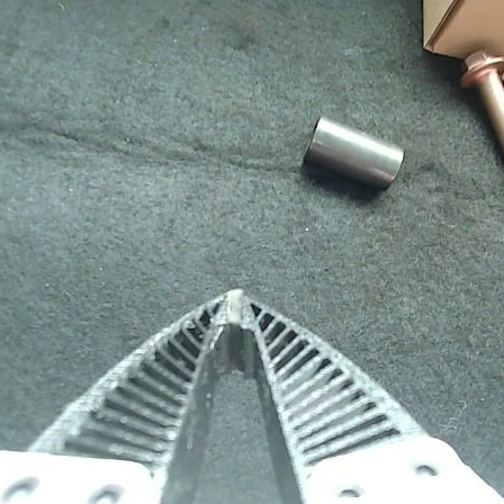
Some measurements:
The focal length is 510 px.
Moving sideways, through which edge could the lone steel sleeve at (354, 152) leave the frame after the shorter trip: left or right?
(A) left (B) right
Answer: (B) right
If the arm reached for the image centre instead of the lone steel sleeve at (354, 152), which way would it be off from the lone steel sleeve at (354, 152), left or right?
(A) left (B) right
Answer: (A) left
